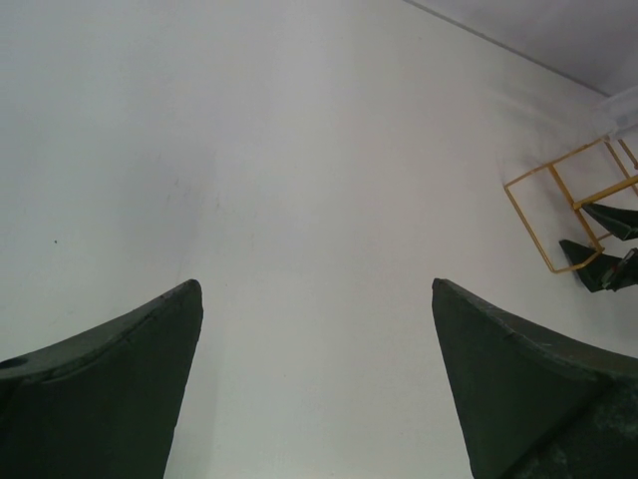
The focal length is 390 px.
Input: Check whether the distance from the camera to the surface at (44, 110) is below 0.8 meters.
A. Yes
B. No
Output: A
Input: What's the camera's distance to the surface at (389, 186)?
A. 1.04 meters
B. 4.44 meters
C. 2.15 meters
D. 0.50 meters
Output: D
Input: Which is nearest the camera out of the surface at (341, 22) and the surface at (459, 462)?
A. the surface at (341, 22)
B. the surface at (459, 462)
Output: B
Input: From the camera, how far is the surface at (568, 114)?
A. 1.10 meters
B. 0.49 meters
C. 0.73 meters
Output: C
